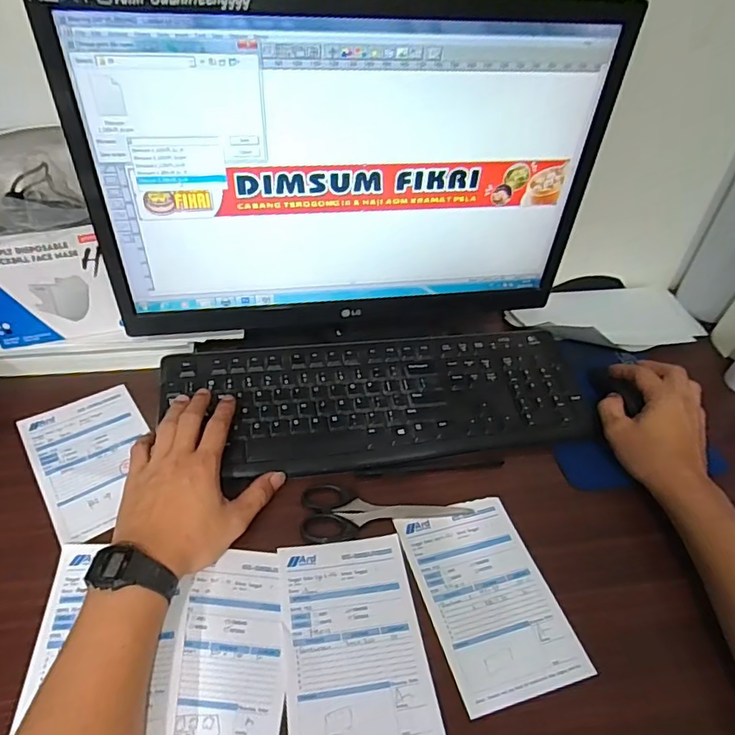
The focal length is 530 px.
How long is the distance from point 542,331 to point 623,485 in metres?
0.206

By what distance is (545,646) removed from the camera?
39.8cm

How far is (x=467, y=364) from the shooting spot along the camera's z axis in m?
0.585

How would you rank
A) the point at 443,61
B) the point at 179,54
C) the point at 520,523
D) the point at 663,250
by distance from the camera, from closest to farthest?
the point at 179,54
the point at 443,61
the point at 520,523
the point at 663,250

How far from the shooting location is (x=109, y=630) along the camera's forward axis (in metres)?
0.330

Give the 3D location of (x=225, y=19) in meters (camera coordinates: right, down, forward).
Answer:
(-0.096, -0.233, 0.371)

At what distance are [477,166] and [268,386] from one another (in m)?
0.284

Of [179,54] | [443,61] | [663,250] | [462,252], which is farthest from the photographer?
[663,250]

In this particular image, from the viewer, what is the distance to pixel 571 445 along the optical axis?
52.7cm

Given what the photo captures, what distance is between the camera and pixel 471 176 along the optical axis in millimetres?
481

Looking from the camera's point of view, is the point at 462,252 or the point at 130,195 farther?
the point at 462,252

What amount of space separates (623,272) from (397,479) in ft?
1.804

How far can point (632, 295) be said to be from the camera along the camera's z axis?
2.676 ft

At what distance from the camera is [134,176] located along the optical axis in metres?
0.421

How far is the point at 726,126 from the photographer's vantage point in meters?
0.637

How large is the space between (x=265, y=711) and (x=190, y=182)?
1.322 feet

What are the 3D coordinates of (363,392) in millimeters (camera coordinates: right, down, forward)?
(-5, 28, 543)

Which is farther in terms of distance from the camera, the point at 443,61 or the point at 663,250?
the point at 663,250

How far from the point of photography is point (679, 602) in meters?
0.431

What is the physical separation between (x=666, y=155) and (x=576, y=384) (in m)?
0.359

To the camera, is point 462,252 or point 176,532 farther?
point 462,252

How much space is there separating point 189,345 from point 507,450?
352mm

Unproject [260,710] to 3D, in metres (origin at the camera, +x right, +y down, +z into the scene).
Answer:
(-0.075, 0.238, 0.347)
